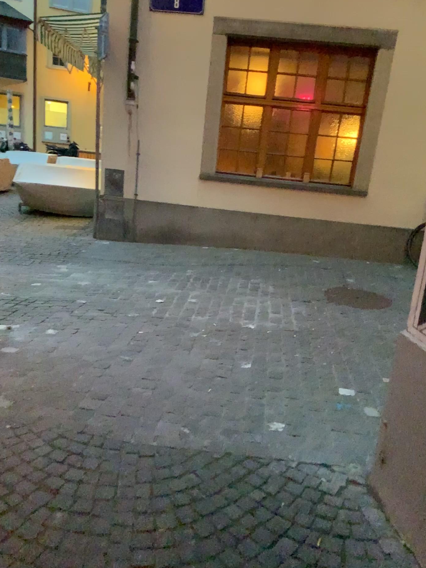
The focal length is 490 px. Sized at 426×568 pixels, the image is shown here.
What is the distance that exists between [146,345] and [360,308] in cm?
236

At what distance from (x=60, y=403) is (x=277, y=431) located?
116cm

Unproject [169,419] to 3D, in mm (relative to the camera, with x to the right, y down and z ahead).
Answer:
(-231, 717, 2596)

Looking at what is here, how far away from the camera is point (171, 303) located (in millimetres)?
4670

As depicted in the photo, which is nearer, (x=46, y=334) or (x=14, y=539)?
(x=14, y=539)

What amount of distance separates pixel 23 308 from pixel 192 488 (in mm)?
2696

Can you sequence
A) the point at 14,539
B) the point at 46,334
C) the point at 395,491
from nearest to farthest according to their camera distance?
the point at 14,539, the point at 395,491, the point at 46,334

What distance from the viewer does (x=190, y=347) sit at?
11.9ft

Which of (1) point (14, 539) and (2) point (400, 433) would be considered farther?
(2) point (400, 433)

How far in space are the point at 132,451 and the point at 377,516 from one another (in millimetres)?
1086

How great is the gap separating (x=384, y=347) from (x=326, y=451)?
173 cm

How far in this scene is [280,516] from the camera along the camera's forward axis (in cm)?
193

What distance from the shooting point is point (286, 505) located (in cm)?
200

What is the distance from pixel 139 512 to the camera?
1.89 m

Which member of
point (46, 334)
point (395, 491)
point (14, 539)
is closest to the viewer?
point (14, 539)

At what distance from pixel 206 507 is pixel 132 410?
833mm

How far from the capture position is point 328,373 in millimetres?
3311

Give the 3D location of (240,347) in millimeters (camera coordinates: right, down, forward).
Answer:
(209, 481, 3684)

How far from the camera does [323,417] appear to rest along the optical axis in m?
2.71

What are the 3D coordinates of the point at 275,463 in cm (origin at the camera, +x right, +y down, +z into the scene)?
(29, 83, 228)

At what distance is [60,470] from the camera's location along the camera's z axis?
208 cm

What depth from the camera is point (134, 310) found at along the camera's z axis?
4374mm
